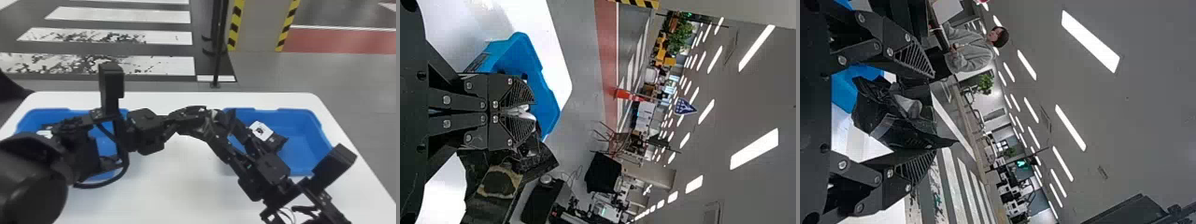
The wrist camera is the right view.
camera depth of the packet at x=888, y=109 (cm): 24
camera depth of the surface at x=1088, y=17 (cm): 281
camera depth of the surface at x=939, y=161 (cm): 328
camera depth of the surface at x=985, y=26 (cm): 841
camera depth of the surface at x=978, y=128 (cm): 821
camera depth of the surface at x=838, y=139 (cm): 41
